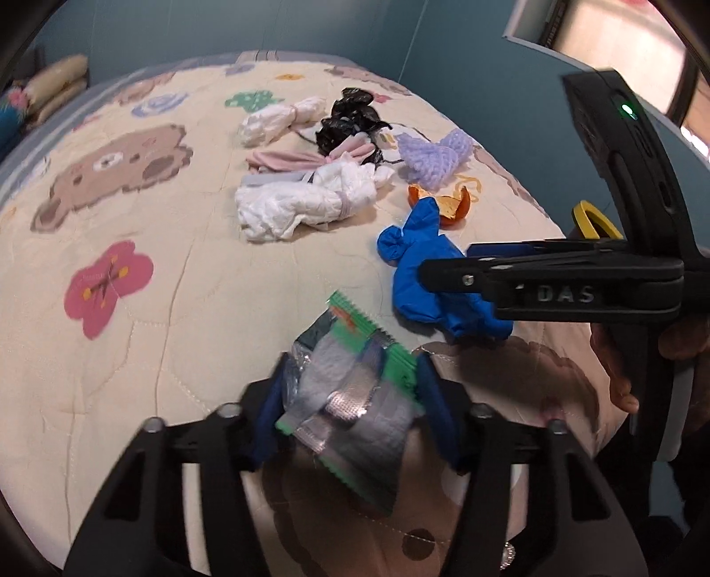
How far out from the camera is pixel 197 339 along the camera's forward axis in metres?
0.124

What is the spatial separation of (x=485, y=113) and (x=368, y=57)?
931mm

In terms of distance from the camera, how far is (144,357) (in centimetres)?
10.8

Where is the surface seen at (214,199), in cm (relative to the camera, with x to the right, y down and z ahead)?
(-11.8, -7.3, 19.7)

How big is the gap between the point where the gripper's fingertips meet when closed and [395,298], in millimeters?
47

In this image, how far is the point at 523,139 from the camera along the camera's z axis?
2.214ft

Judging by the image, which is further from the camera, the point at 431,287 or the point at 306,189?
the point at 306,189

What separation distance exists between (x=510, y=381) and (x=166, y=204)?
28.9 cm

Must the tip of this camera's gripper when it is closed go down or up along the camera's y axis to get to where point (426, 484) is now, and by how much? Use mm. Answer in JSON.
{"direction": "down", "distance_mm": 54}

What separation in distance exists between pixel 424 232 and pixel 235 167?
0.191m

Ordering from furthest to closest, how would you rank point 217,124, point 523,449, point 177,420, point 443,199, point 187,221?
1. point 217,124
2. point 443,199
3. point 187,221
4. point 177,420
5. point 523,449

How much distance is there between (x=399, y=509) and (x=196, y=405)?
0.339ft

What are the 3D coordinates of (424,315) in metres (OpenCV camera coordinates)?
(0.038, 0.015, 0.149)

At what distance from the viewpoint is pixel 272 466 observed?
9.5cm

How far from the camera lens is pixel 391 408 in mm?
98

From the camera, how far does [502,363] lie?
0.148m

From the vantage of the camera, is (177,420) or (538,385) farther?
(538,385)

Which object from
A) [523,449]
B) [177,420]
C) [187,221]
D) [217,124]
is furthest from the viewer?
[217,124]

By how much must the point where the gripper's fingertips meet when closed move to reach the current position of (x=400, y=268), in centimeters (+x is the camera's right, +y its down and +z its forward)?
(2.8, -4.7, 3.8)

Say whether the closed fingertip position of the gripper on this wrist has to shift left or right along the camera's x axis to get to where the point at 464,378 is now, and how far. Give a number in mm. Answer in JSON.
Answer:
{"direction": "right", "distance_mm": 61}

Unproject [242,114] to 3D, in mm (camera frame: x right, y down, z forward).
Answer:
(-162, -248, 306)

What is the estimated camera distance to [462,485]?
96 mm

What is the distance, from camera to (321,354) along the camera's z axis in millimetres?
106

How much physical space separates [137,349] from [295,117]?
300 millimetres

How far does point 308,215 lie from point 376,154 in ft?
0.410

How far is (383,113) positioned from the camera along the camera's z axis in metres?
0.383
